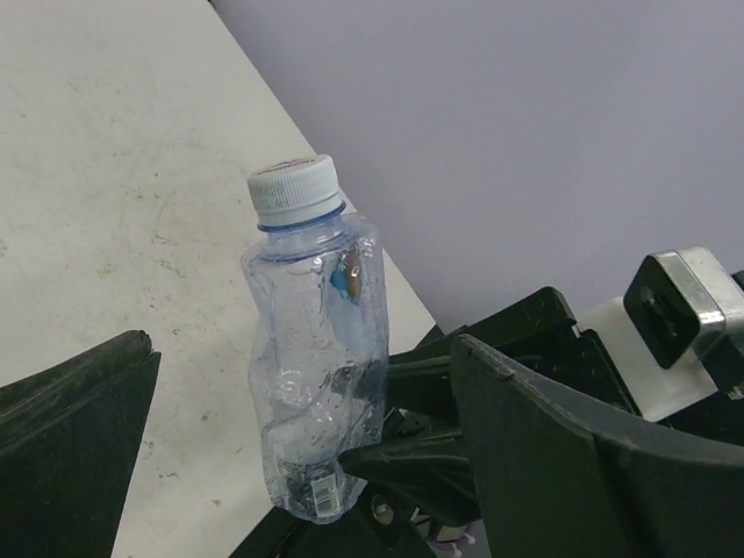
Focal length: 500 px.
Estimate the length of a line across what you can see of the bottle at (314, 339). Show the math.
Actual span ≈ 5.4 cm
Opposite edges: (254, 343), (387, 335)
Apparent span = √((387 − 254)² + (343 − 335)²) = 133 px
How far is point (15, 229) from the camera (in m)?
0.406
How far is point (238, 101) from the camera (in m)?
0.712
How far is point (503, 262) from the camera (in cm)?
74.3
